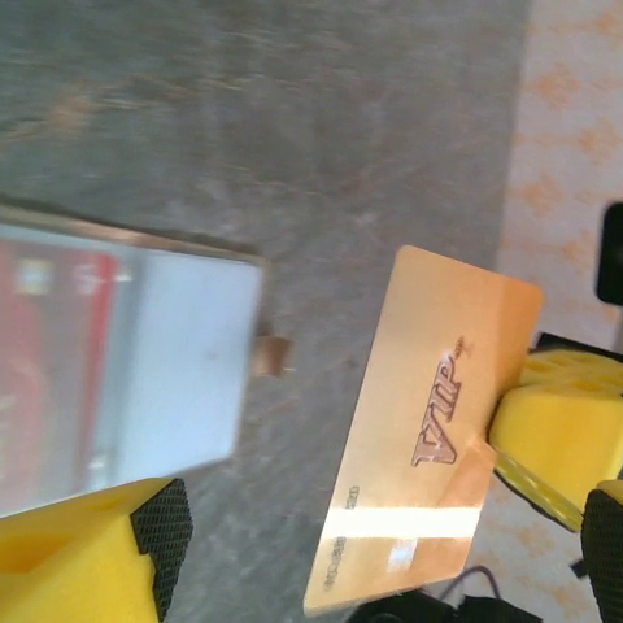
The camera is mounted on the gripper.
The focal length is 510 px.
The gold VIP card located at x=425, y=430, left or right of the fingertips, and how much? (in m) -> 0.009 m right
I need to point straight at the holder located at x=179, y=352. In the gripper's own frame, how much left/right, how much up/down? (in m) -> 0.086 m left, then 0.035 m down
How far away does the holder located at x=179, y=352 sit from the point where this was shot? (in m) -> approx. 0.211 m
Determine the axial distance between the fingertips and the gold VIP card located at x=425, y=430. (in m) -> approx. 0.030 m
